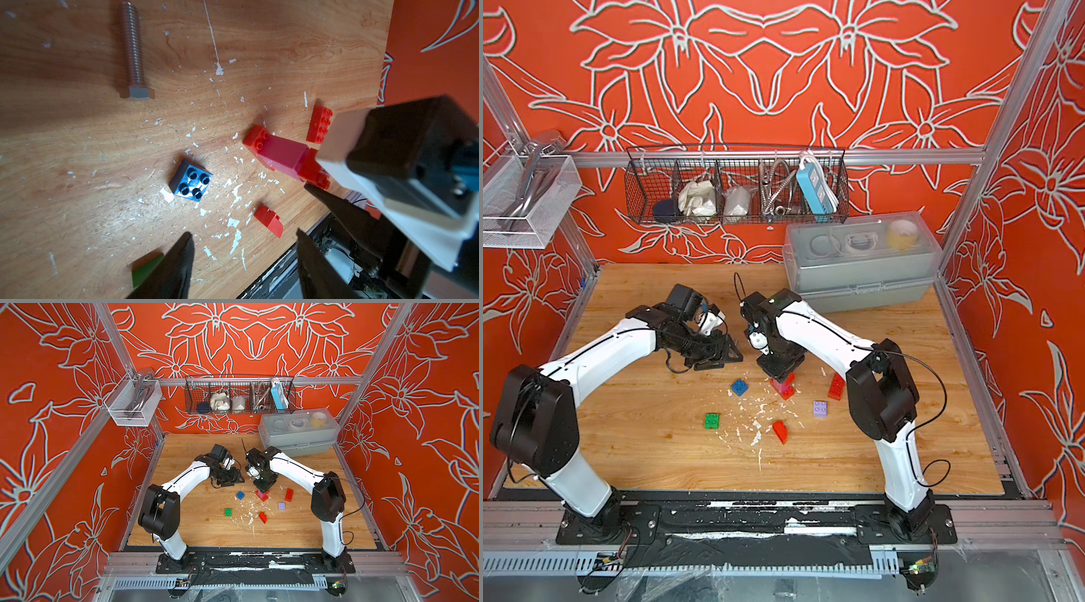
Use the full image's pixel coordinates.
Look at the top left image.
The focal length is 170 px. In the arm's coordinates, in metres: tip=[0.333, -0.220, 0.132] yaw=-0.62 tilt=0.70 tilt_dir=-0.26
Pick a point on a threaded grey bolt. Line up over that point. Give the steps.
Threaded grey bolt: pixel (135, 52)
Going straight down, the gripper lands at: (183, 180)
Offset right in the image ≈ -0.028 m
Offset up in the image ≈ 0.106 m
Image right, in the arm's axes = (cos(yaw), sin(yaw)) = (cos(-0.62), sin(-0.62)) = (0.814, -0.581)
Image up, in the arm's axes = (-sin(yaw), cos(yaw)) = (0.581, 0.814)
Move = offset right · image right + offset up · image up = -0.028 · (0.814, -0.581) + 0.106 · (0.581, 0.814) = (0.039, 0.103) m
New position = tip + move = (0.333, -0.220) + (0.039, 0.103) = (0.372, -0.117) m
Distance to move = √(0.039² + 0.103²) = 0.110 m
Already lined up (within 0.02 m)? 0.110 ≥ 0.02, so no
